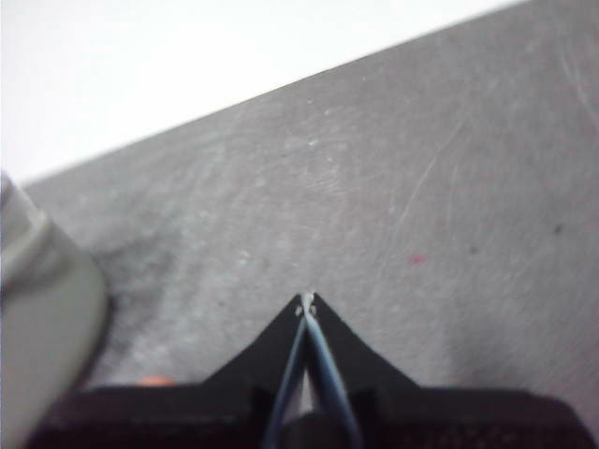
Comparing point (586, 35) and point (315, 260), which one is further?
point (586, 35)

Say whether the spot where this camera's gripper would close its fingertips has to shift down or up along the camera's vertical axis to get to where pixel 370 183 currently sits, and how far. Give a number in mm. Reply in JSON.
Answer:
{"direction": "up", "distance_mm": 63}

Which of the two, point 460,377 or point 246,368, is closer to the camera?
point 246,368

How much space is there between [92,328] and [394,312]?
23.5cm

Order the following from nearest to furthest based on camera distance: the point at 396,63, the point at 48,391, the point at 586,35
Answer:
the point at 48,391
the point at 586,35
the point at 396,63

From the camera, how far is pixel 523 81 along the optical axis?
0.432 meters

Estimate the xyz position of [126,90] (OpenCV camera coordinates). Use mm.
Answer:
(-331, -245, 779)

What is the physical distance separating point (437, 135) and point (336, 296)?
0.688 ft

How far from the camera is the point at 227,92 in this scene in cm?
77.1

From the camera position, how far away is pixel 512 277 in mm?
253

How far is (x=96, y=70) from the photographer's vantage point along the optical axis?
75.9 centimetres

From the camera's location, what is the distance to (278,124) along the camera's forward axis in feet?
2.001

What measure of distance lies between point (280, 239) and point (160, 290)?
121mm

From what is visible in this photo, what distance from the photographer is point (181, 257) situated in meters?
0.422

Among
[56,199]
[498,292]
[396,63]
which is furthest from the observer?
[56,199]

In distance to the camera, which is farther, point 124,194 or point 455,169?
point 124,194

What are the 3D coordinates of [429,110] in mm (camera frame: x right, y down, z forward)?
(133, -123, 461)

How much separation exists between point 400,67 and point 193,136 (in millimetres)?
354

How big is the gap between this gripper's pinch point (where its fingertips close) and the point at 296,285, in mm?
191

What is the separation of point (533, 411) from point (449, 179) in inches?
12.48

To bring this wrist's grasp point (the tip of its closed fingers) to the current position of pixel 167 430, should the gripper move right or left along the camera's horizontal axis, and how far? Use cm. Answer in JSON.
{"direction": "left", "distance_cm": 1.7}

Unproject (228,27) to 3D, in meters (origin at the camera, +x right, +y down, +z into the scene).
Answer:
(-0.129, -0.325, 0.703)

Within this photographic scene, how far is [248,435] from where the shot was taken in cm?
5.3

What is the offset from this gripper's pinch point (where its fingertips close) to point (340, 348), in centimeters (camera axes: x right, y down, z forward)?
(0.7, 0.2, -4.1)

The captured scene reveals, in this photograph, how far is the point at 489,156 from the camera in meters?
0.354

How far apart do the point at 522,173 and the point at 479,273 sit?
4.17 inches

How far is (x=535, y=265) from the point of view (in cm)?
25.3
